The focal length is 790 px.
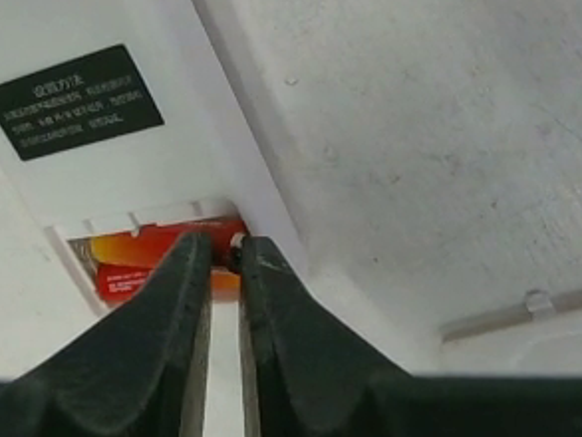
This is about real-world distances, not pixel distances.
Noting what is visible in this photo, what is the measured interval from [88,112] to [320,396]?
8.7cm

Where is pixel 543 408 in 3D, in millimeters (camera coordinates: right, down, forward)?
(11, 8, 35)

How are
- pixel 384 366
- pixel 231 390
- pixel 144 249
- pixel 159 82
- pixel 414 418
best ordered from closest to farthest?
1. pixel 414 418
2. pixel 384 366
3. pixel 159 82
4. pixel 144 249
5. pixel 231 390

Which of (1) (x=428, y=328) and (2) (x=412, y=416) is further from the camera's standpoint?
(1) (x=428, y=328)

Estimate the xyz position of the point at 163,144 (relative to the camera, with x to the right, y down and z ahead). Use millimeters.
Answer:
(-24, -14, 145)

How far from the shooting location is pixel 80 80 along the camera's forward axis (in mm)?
140

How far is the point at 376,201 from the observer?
161 millimetres

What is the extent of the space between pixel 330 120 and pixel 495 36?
0.115 ft

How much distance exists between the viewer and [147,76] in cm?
13.6

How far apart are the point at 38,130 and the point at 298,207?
2.20 inches

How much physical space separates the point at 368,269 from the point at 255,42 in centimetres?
5.6

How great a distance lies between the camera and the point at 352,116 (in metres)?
0.151

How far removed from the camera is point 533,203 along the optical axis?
152 mm

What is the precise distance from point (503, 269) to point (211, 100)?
0.225 feet

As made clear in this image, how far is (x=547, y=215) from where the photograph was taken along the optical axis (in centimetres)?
15.3

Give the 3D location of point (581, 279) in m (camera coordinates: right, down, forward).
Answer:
(0.057, 0.012, 0.159)

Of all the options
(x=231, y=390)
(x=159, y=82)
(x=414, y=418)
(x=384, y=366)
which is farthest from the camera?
(x=231, y=390)

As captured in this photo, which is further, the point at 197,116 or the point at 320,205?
the point at 320,205

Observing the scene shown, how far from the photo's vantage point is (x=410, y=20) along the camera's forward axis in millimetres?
136

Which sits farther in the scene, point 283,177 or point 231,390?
point 231,390

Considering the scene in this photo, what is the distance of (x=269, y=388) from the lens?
0.085m

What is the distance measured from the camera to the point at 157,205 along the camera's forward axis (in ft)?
0.511
